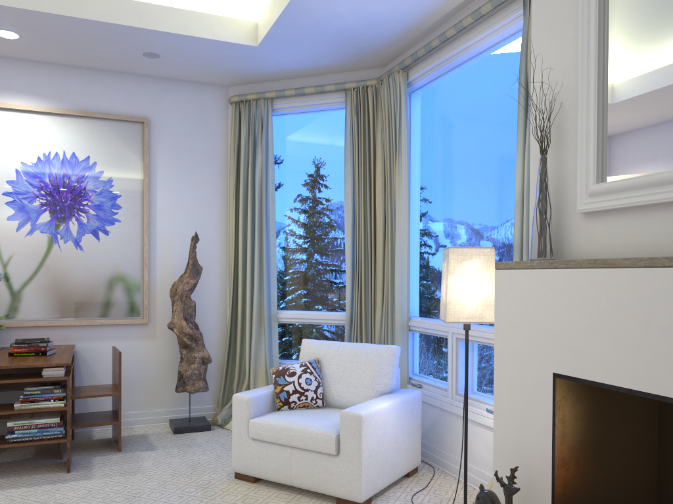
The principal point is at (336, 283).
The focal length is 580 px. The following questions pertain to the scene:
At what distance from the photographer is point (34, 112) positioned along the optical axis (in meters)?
3.87

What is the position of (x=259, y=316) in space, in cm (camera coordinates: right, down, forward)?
(-56, 24, 423)

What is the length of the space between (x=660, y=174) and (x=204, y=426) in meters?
3.29

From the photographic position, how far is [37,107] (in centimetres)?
386

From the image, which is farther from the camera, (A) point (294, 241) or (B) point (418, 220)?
(A) point (294, 241)

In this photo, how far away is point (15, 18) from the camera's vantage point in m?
3.23

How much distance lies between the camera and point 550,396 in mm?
1832

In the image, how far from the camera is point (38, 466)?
128 inches

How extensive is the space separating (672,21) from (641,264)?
653 mm

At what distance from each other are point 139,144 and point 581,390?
341 cm

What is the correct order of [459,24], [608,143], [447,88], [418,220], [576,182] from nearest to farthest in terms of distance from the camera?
[608,143] → [576,182] → [459,24] → [447,88] → [418,220]

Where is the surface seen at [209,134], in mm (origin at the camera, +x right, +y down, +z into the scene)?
(-945, -1104, 4324)

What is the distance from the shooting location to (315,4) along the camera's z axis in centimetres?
304

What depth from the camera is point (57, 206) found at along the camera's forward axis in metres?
3.93

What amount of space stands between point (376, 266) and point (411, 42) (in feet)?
4.64

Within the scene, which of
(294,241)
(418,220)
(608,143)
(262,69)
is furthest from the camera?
(294,241)

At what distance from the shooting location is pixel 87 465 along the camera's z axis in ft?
10.8

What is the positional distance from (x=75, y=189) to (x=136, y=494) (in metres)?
2.16

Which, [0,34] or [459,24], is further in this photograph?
[0,34]

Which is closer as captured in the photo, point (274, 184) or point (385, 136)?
point (385, 136)

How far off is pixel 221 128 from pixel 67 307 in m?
1.69

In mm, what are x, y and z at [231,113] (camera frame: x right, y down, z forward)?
(-776, -1256, 4309)

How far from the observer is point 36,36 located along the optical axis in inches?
137
